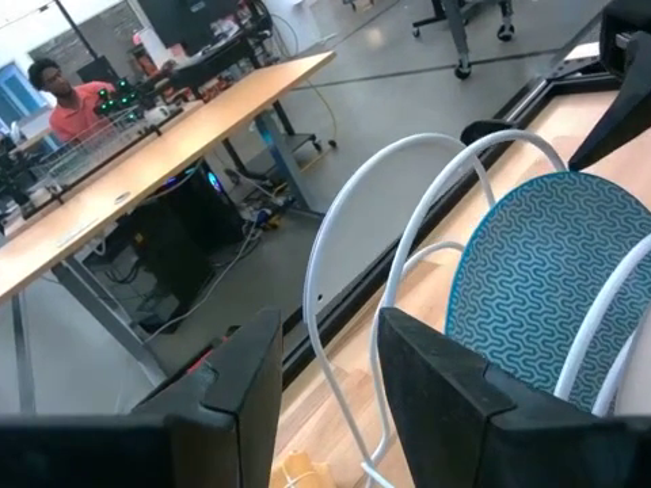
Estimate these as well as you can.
Say whether the spot at pixel x=37, y=273 sits closer to the lens than the spot at pixel x=425, y=39 does. Return a boolean. true
Find out if the spot at pixel x=6, y=98 is farther than 1.3 m from the camera
Return a boolean. true
distance the spot at pixel x=37, y=273 and the spot at pixel x=0, y=355
Give it in metres. Reply in plain English. roughly 2.05 m
Which is farther from the spot the photo was taken from, the spot at pixel x=520, y=118 or the spot at pixel x=0, y=355? Reply in plain English. The spot at pixel x=0, y=355 is further away.
Please report the distance between the lens and the spot at pixel x=358, y=144. Give it in metres. Reply in plain English. 3.04 m or so.
